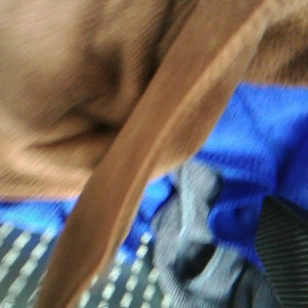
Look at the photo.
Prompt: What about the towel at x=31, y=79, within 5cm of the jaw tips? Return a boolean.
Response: False

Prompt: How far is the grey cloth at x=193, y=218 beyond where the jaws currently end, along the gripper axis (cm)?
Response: Roughly 4.3cm

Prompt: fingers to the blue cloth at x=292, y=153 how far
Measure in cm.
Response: Roughly 7.4cm

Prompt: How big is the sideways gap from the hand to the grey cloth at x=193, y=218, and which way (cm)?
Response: 3.8cm right

